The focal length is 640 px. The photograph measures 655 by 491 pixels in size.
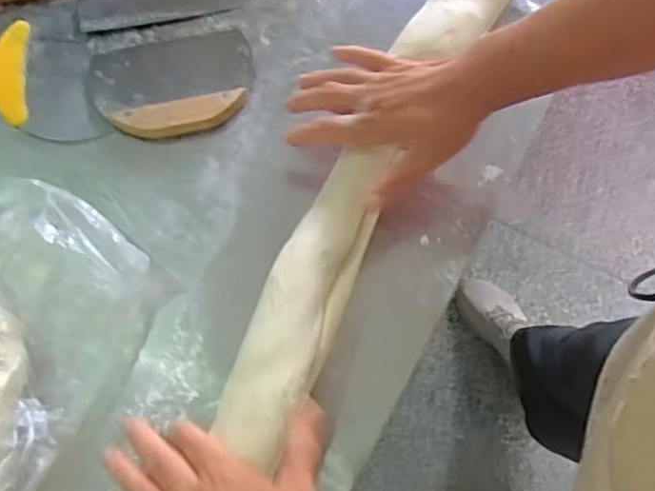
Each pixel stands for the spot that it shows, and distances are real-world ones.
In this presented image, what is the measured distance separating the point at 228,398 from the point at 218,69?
1.057 feet

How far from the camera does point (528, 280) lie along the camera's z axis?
135.9cm

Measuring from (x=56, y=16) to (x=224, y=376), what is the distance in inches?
15.79

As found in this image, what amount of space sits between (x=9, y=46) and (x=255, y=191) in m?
0.287

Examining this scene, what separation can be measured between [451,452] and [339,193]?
2.865ft

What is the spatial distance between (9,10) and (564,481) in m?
1.161

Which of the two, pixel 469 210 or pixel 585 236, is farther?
pixel 585 236

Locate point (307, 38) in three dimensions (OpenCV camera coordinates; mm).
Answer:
(-20, -207, 634)

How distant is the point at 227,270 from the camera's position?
557 mm

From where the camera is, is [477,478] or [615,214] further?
[615,214]

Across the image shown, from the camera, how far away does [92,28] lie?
0.631 metres

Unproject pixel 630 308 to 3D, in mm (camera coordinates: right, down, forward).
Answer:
(625, 130, 1342)

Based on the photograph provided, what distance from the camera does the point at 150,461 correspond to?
1.485 feet

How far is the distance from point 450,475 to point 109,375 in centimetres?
87.4

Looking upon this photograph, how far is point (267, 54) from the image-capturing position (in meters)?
0.624

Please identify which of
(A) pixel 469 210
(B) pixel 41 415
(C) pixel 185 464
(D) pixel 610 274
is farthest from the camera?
(D) pixel 610 274

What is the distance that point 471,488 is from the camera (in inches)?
47.86

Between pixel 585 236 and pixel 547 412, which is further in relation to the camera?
pixel 585 236

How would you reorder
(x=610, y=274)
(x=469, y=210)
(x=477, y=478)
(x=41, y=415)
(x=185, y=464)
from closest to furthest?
(x=185, y=464), (x=41, y=415), (x=469, y=210), (x=477, y=478), (x=610, y=274)

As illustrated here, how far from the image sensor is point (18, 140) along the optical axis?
0.596m

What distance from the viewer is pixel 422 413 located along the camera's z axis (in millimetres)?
1272

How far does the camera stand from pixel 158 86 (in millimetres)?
610

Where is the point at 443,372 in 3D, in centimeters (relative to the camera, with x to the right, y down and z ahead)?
(23.1, 25.4, 130.2)
